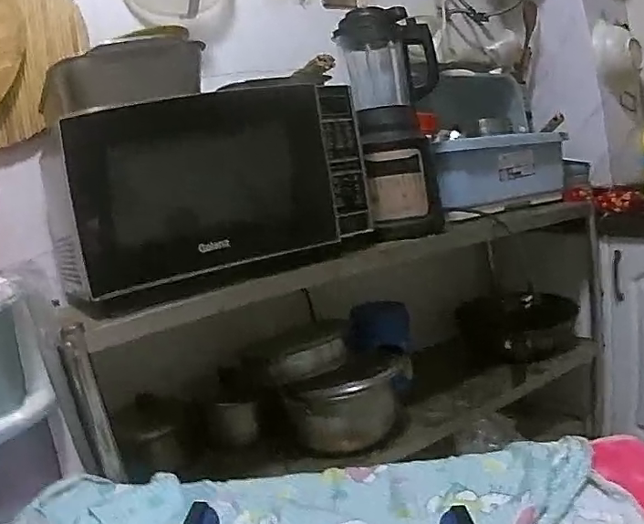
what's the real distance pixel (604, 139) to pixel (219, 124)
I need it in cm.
120.0 centimeters

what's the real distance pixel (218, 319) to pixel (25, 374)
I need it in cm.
50.6 centimeters

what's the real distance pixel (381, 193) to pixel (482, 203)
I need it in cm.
28.7 centimeters

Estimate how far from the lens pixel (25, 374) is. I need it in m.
0.713 meters

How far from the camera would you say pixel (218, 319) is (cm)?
117.4 centimeters

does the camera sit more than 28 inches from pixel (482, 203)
Yes

